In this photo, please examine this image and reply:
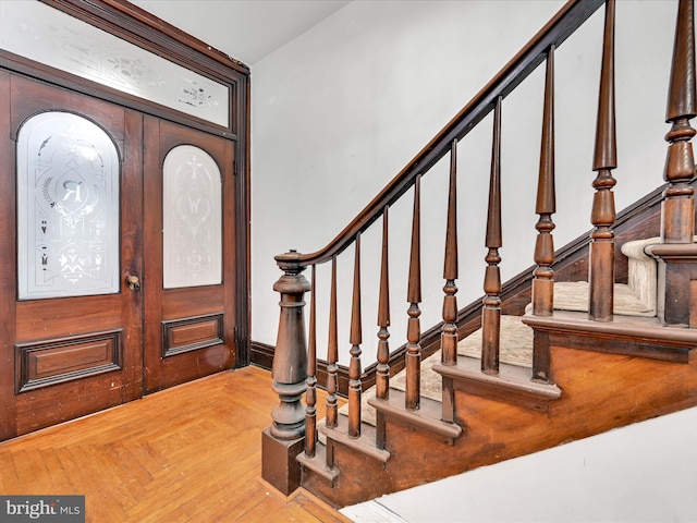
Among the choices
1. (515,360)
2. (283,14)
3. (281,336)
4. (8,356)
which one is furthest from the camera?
(283,14)

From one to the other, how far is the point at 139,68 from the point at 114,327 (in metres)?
1.88

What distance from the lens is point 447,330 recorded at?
0.90 meters

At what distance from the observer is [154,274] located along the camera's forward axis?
2.29 metres

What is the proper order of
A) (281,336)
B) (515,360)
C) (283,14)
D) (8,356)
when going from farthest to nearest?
(283,14)
(8,356)
(281,336)
(515,360)

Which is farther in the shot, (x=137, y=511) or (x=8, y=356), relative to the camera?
(x=8, y=356)

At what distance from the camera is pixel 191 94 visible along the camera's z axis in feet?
8.22

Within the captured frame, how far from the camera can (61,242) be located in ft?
6.19

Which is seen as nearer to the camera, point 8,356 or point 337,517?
point 337,517

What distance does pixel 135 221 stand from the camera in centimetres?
219

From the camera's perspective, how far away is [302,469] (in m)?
1.33

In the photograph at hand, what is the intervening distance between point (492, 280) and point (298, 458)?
1113 millimetres

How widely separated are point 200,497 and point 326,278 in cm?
146

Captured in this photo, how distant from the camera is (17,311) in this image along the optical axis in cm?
176

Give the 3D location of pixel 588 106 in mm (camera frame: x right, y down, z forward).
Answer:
(1160, -749, 1466)

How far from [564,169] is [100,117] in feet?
9.27

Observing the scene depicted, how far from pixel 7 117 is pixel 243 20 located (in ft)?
5.34

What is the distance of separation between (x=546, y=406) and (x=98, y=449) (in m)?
2.12

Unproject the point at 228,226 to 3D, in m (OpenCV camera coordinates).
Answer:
(-1.09, -0.32, 2.75)

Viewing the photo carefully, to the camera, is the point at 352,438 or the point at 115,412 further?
the point at 115,412

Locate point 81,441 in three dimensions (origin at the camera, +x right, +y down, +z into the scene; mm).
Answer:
(-1492, 1006, 1694)

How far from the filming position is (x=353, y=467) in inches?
45.4

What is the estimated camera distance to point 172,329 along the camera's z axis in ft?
7.89
